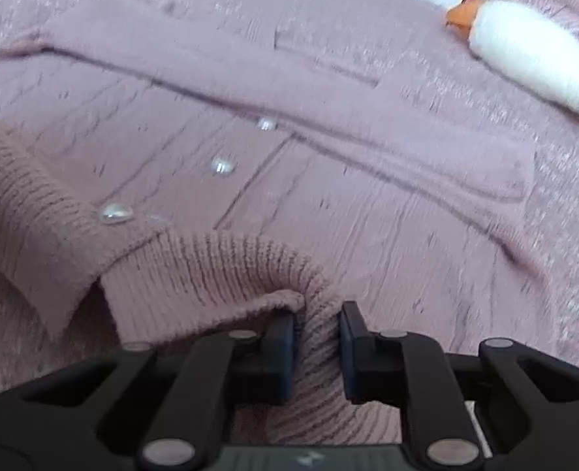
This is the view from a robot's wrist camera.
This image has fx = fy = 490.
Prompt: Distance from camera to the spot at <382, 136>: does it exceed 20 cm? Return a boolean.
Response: True

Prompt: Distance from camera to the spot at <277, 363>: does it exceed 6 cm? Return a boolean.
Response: True

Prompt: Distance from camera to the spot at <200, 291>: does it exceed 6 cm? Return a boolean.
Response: True

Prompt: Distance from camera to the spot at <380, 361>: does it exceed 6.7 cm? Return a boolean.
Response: True

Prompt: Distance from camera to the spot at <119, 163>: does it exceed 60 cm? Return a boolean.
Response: False

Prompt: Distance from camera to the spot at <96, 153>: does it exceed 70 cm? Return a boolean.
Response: False

